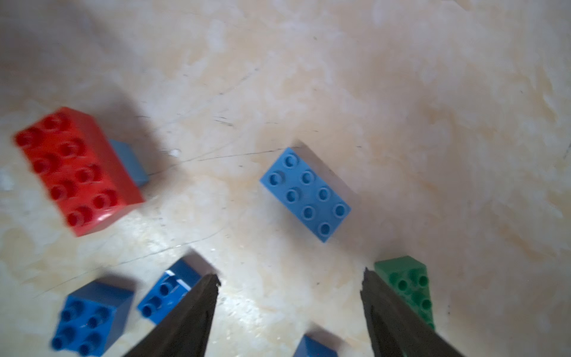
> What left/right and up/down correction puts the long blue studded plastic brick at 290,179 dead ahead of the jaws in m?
0.001 m to the right and 0.022 m up
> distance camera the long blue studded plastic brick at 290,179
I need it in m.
approximately 0.143 m
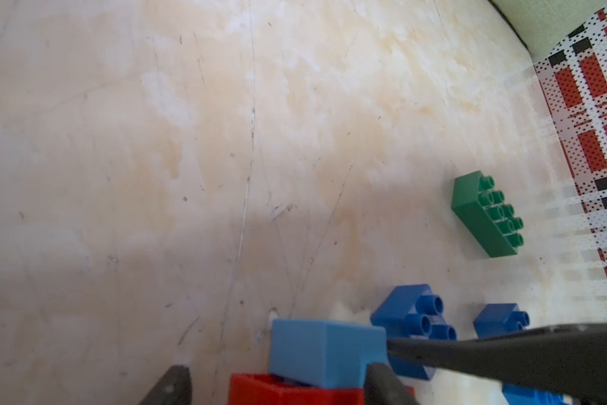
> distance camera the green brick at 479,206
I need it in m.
approximately 0.225 m
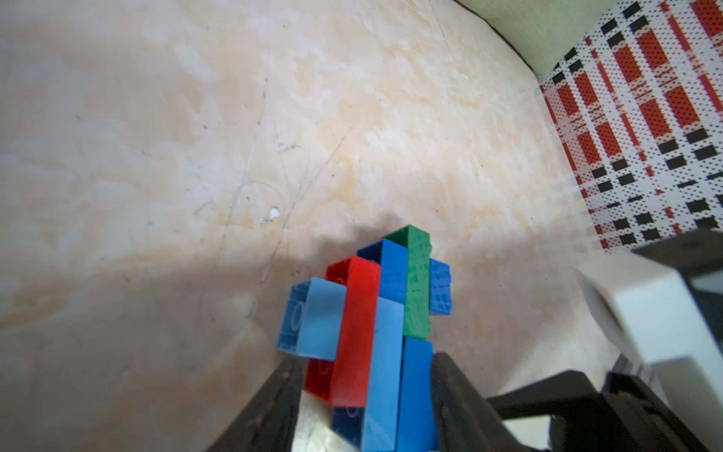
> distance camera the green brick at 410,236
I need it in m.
approximately 0.165 m
